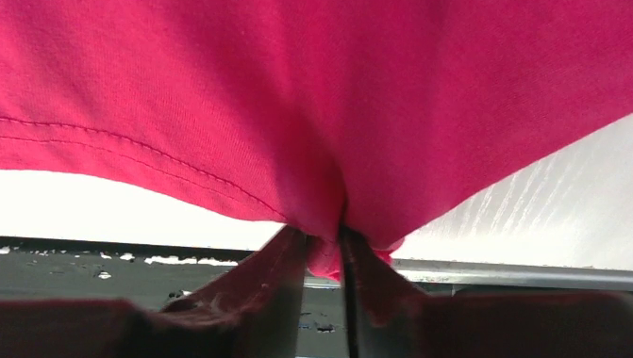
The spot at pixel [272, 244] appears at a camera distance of 115 mm.
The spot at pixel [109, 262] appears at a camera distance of 189 mm.
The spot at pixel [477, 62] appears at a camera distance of 91 mm.
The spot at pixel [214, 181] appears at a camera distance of 129 mm.
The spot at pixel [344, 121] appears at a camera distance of 107 mm.
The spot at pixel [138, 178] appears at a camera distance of 132 mm.
